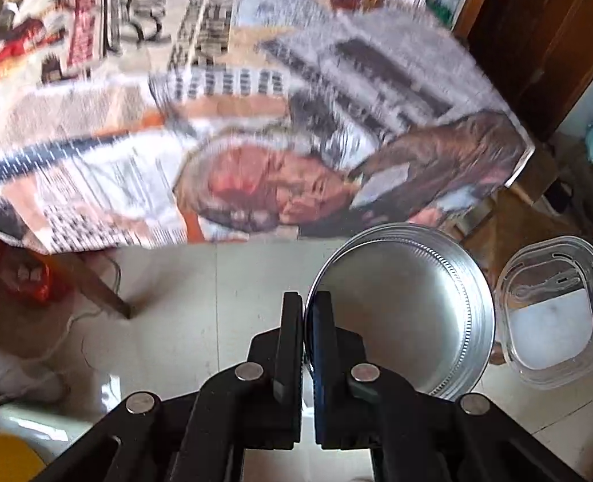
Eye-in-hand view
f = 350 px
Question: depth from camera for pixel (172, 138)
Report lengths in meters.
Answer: 0.297 m

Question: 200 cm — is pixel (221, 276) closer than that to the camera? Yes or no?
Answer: yes

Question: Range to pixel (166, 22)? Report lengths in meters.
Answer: 0.394 m

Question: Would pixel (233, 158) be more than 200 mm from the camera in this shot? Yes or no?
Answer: yes

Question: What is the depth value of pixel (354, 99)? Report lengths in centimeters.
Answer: 34.5 cm

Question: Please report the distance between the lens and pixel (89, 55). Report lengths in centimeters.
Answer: 34.7 cm

